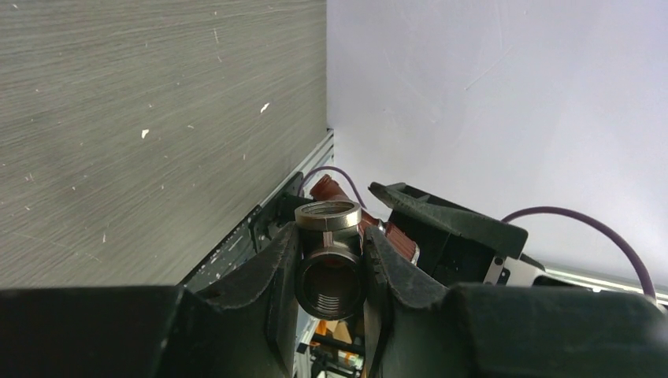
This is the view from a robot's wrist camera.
camera depth of the spot at pixel column 374, row 52 - 73.0 cm
the spot at pixel column 532, row 176 depth (from camera) - 75.6 cm
depth gap the spot at pixel column 297, row 357 vs the spot at pixel column 419, row 238 - 61.2 cm
camera depth of the spot at pixel column 443, row 272 - 26.8 cm
farther object (the spot at pixel column 602, row 161 | the spot at pixel column 448, row 257) - The spot at pixel column 602, row 161
the spot at pixel column 443, row 272 to the spot at pixel column 448, row 257 straight line - 1.2 cm
